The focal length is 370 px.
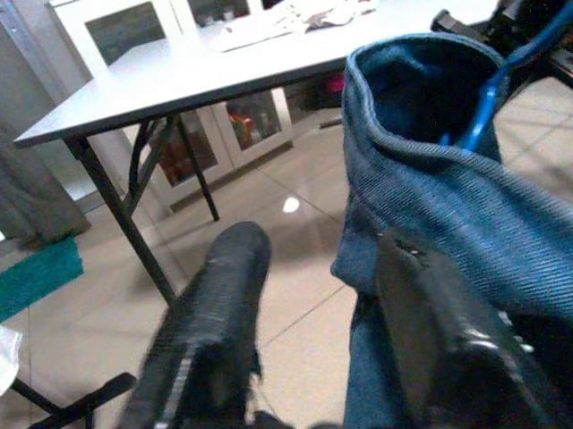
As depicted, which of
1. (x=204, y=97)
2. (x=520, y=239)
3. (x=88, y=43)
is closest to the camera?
(x=520, y=239)

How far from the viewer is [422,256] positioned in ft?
0.251

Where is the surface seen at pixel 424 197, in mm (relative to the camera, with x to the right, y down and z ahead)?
(40, -5, 108)

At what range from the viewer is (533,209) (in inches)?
3.66

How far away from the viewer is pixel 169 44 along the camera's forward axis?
1.001 m

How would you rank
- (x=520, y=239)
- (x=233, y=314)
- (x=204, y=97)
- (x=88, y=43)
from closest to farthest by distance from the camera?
1. (x=233, y=314)
2. (x=520, y=239)
3. (x=204, y=97)
4. (x=88, y=43)

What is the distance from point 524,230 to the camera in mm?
94

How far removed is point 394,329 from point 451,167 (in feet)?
0.173

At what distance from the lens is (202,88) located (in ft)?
2.038

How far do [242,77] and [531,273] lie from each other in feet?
1.990

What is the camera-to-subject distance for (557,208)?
0.295 ft

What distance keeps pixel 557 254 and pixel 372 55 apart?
109mm

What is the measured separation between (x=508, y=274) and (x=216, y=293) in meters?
0.073

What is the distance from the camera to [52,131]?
0.653 meters

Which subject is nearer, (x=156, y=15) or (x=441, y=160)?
(x=441, y=160)

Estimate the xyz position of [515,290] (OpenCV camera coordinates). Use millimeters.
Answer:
(56, 19, 90)

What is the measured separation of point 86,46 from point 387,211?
131.2 cm

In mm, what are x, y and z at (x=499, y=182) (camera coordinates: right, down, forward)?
(57, -9, 98)

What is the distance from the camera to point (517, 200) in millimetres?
96

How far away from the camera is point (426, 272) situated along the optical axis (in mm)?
71

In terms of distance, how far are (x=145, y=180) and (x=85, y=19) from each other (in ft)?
1.941

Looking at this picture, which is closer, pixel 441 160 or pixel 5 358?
pixel 441 160
